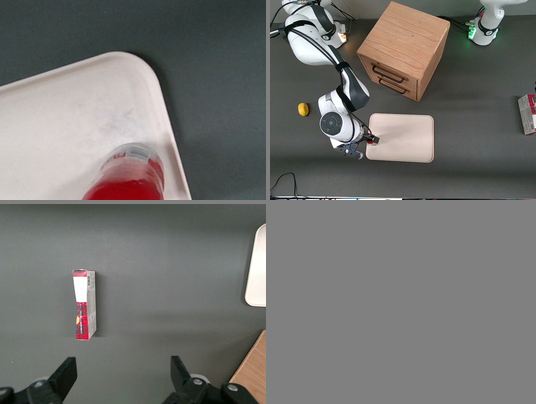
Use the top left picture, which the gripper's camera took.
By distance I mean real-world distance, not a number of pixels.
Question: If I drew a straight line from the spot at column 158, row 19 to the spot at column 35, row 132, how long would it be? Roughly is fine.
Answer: 135 millimeters

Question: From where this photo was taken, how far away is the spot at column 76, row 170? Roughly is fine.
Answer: 305 millimeters

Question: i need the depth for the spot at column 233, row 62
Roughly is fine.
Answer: 294 millimeters

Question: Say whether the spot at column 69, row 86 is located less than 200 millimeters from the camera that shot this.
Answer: no

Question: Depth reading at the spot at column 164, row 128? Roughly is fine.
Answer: 298 millimeters

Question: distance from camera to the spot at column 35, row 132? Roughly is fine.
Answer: 304 millimeters

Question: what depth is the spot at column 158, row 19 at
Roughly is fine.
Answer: 294 millimeters

